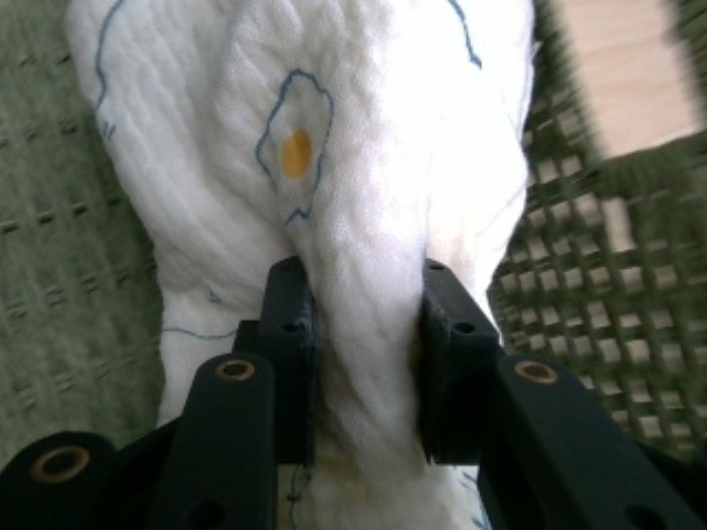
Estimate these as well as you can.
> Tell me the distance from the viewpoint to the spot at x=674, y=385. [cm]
16.3 cm
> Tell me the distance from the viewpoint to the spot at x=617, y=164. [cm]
15.7 cm
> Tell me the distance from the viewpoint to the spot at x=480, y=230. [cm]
10.8 cm
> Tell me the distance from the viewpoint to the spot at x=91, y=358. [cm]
14.1 cm
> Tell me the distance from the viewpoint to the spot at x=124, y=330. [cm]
14.6 cm
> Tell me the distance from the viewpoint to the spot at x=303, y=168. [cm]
9.2 cm
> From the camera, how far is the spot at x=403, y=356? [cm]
8.7 cm
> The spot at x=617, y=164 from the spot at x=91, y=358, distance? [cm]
17.5 cm
